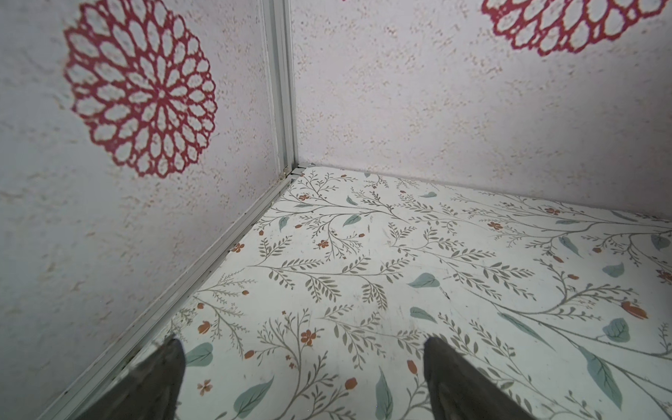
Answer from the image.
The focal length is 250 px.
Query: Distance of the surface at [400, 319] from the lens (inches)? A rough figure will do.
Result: approx. 9 inches
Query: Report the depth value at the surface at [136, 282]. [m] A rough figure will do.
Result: approx. 0.26 meters
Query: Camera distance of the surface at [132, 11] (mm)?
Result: approx. 216 millimeters
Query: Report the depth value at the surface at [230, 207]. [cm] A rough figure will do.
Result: approx. 40 centimeters
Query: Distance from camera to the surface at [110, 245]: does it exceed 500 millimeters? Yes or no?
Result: no
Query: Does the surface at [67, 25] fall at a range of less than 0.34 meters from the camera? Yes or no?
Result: yes
